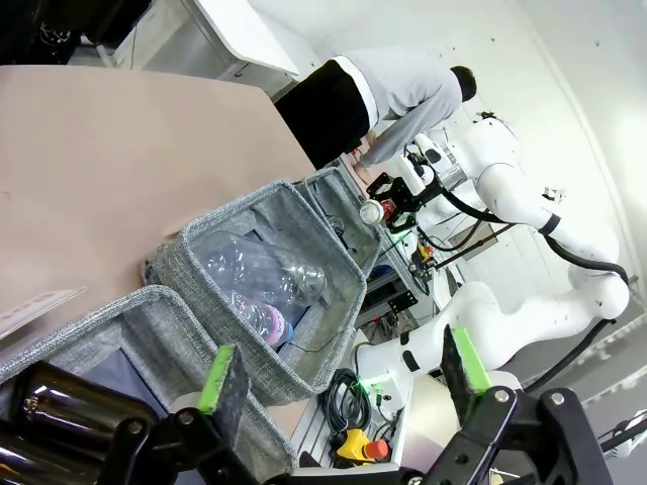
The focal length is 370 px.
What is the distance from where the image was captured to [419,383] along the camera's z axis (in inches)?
41.92

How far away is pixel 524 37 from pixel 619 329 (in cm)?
286.8

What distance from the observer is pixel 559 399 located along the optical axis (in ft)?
0.274

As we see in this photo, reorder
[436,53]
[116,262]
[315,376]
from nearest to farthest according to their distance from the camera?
[116,262] < [315,376] < [436,53]

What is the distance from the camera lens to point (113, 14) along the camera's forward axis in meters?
0.796

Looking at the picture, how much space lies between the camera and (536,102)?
2538 millimetres

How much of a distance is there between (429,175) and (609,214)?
3.280m

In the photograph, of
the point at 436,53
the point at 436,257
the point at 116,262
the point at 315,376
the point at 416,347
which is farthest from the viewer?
the point at 436,53

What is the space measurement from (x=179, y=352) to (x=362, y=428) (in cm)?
60.0

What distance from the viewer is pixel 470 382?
103 mm

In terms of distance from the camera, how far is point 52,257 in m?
0.280

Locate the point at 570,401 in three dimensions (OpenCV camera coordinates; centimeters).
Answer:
(7.0, 4.4, 8.2)

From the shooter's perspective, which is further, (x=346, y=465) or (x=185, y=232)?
(x=346, y=465)

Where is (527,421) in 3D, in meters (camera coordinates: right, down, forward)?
(0.058, 0.050, 0.086)

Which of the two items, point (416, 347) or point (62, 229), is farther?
point (416, 347)

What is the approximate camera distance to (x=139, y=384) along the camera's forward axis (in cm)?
29.9

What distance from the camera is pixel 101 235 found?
342 millimetres

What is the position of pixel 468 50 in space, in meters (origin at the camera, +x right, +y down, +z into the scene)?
(1.183, -1.625, 2.549)

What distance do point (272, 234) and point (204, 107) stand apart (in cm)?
29.9

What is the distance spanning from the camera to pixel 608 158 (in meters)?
2.389

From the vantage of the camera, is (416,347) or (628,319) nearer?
(416,347)

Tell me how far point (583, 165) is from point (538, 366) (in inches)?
82.83

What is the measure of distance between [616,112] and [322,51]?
2.452 metres
